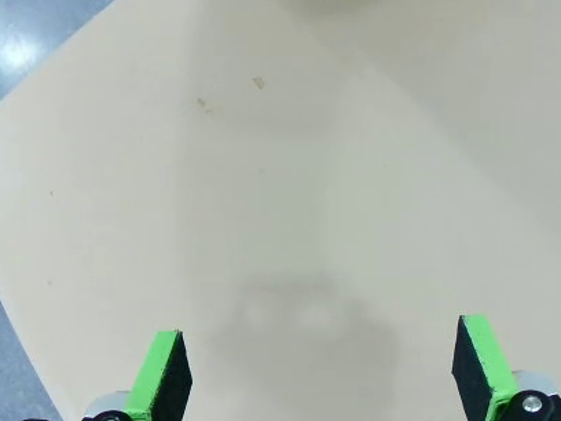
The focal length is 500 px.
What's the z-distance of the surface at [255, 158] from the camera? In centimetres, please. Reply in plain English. The surface at [255, 158] appears at a camera distance of 44 cm.
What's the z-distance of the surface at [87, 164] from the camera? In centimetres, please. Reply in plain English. The surface at [87, 164] appears at a camera distance of 48 cm.
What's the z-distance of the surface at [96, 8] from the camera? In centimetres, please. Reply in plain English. The surface at [96, 8] appears at a camera distance of 150 cm.
